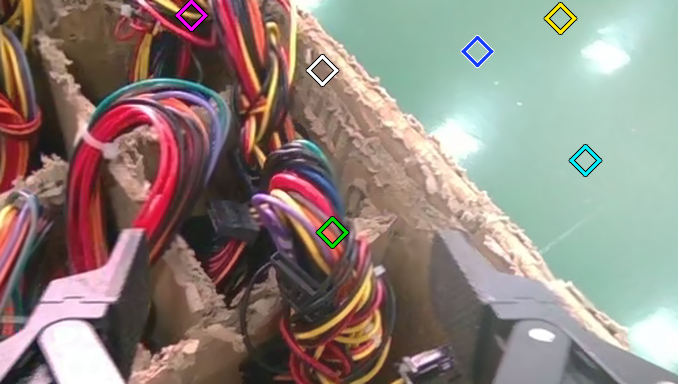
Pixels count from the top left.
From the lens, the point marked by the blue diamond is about one hundred sixty-one centimetres away.
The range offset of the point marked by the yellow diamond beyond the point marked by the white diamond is one hundred fifty centimetres.
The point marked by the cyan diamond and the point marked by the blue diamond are thirty-nine centimetres apart.
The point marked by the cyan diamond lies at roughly one hundred forty-four centimetres from the camera.
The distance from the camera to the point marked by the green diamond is seventeen centimetres.
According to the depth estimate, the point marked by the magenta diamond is twenty-three centimetres from the camera.
